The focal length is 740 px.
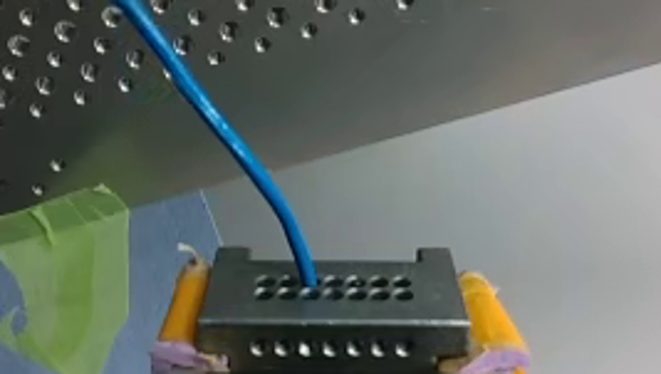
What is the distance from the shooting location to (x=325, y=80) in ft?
1.05

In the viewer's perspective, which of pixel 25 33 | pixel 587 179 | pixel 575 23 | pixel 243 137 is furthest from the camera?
pixel 587 179

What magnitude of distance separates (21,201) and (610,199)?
469mm

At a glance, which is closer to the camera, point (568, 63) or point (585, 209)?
point (568, 63)

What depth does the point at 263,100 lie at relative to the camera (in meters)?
0.32

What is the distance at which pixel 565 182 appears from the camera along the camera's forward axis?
62.4cm

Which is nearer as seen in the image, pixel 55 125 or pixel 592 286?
pixel 55 125

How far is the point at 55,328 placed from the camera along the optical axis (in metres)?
0.35

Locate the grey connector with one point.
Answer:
(330, 323)

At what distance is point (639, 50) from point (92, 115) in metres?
0.24

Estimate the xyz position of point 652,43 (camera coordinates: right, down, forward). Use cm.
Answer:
(13.8, -6.2, 32.2)

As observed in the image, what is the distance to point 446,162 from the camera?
0.63 m

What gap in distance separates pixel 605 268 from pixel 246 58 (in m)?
0.45

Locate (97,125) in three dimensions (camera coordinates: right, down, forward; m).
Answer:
(-0.102, -0.027, 0.325)

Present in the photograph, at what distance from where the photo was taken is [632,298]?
0.66 metres

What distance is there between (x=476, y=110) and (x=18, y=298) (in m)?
0.35

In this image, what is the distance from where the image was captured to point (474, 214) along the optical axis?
0.64 meters

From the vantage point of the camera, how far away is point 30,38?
0.960 feet

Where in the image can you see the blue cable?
[172, 68]
